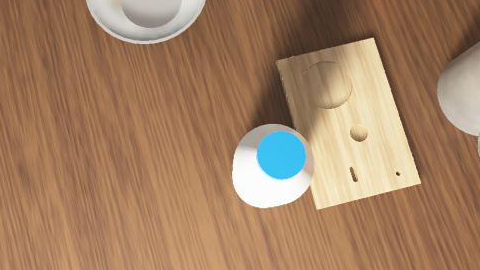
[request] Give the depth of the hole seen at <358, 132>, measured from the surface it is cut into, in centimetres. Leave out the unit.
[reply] 0.7
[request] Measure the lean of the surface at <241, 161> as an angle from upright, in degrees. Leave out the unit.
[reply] 25
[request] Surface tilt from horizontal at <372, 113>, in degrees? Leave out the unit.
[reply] 0
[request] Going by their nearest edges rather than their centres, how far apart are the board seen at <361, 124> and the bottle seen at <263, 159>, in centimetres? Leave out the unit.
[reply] 1.3
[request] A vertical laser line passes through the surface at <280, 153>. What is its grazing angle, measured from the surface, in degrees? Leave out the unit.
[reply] 90
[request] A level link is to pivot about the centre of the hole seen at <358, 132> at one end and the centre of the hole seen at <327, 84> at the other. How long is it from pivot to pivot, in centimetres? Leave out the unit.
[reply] 5.6
